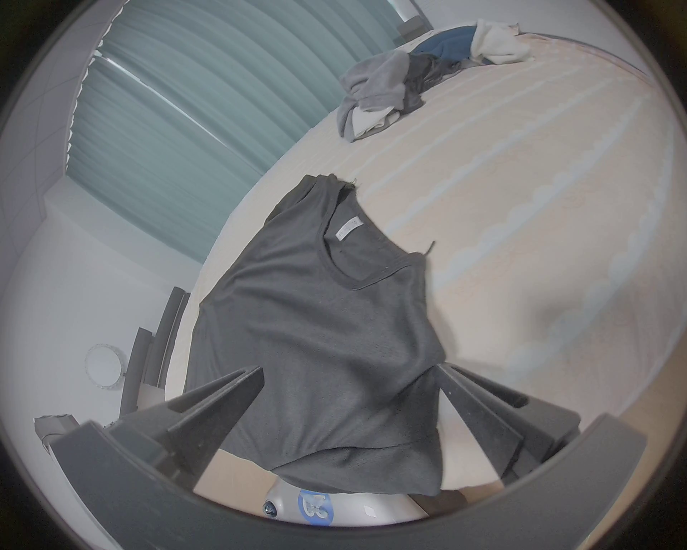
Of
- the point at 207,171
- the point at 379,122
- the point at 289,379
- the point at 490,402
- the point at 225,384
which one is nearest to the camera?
the point at 490,402

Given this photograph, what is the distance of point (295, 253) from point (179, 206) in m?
2.258

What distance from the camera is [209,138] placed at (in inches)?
44.47

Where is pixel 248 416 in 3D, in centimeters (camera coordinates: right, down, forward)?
(-11.6, 17.2, 17.8)

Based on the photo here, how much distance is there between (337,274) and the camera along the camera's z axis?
7.39 inches

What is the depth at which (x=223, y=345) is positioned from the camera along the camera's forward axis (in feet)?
0.980

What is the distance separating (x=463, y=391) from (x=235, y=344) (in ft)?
1.036

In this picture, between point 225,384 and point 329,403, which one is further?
point 329,403

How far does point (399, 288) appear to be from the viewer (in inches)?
5.42

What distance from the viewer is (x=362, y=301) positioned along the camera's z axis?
6.08 inches

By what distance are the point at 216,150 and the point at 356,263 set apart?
1.870 m

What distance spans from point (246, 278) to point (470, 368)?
0.385 m

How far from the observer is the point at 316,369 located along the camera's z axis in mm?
149

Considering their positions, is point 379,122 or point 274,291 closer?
point 274,291

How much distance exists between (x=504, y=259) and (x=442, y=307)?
53 mm

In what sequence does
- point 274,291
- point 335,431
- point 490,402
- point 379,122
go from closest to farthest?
point 490,402 → point 335,431 → point 274,291 → point 379,122

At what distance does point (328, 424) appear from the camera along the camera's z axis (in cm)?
11.7

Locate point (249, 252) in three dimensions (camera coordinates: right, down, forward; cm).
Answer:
(-20.8, -4.9, 38.7)

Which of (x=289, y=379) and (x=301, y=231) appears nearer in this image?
(x=289, y=379)

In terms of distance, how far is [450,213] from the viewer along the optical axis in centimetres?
14.1

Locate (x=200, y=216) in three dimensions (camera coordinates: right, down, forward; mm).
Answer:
(-1585, -651, 1698)

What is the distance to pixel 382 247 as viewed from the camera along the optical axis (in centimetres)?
17.0

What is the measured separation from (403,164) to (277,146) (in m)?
1.571
